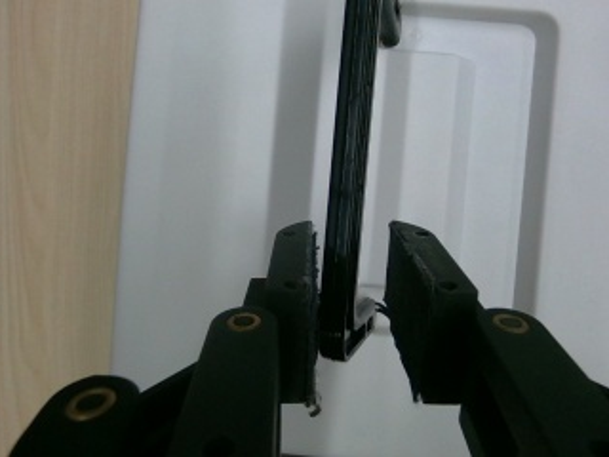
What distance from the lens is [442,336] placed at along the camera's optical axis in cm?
7.8

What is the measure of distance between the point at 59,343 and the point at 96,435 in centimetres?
29.3

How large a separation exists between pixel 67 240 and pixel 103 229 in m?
0.03

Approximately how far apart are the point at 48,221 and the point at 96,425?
0.29 metres

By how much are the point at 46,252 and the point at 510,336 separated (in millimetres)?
318

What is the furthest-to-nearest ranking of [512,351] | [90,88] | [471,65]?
[90,88], [471,65], [512,351]

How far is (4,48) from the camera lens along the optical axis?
11.76 inches

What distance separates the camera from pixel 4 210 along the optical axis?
0.986ft

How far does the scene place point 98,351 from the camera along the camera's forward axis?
0.972 ft

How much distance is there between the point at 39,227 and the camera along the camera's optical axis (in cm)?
29.9

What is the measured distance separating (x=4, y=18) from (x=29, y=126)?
3.11 inches

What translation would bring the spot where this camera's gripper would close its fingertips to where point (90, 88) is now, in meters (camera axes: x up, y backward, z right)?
(0.107, -0.182, -0.164)

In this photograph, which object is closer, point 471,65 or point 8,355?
point 471,65

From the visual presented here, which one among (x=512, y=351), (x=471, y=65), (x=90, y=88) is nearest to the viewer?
(x=512, y=351)

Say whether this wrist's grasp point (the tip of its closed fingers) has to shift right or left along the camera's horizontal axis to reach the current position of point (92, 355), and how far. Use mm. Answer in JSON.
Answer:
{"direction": "left", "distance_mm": 164}

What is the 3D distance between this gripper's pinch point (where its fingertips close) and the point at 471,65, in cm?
15.7

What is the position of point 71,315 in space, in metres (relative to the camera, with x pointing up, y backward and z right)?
(-0.062, -0.298, -0.166)

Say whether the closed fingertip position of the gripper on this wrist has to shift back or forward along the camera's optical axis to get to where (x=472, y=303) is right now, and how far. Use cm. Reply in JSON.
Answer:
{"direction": "back", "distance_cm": 3.7}

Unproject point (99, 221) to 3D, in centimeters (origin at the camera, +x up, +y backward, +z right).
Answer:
(0.5, -29.6, -14.5)

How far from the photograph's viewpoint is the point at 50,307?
0.30m

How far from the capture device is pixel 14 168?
300 mm

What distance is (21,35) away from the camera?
29.8 centimetres

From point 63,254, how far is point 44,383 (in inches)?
3.72

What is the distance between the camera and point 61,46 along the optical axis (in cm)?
29.6

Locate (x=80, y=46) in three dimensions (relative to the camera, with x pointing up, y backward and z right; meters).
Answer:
(0.129, -0.295, -0.158)

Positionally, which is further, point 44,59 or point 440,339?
point 44,59

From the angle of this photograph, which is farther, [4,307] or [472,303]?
[4,307]
